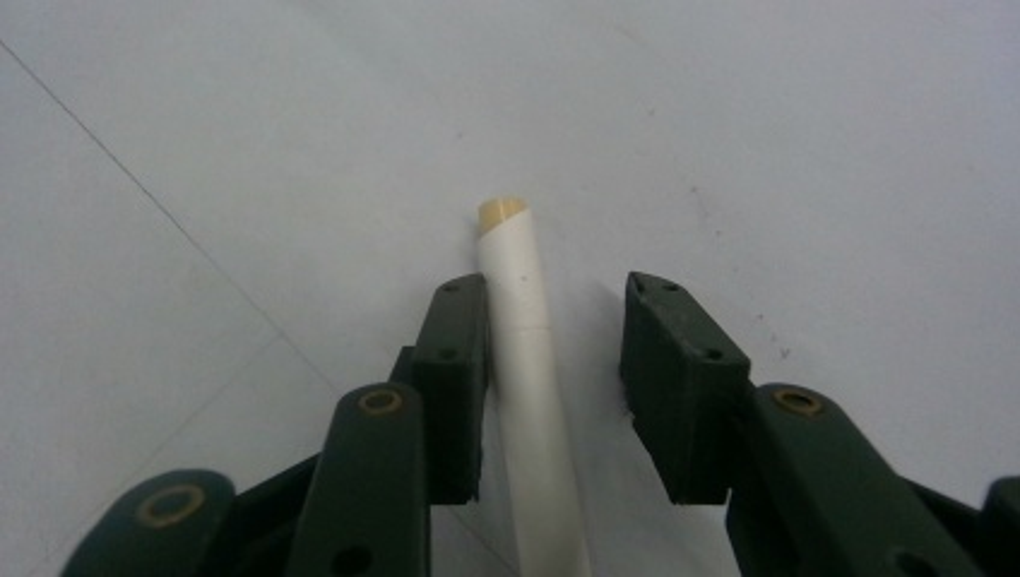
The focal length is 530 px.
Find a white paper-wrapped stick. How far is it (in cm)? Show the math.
Position in the image: (532, 426)
Edges: (498, 394), (557, 385)
Apparent size = √((557 − 498)² + (394 − 385)²) = 60 px
True size ≈ 1.2 cm
Depth = focal length × true size / apparent size = 530 × 1.2 / 60 = 10.6 cm
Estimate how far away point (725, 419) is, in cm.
7.1
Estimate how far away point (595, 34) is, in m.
0.130
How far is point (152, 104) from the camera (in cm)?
12.5
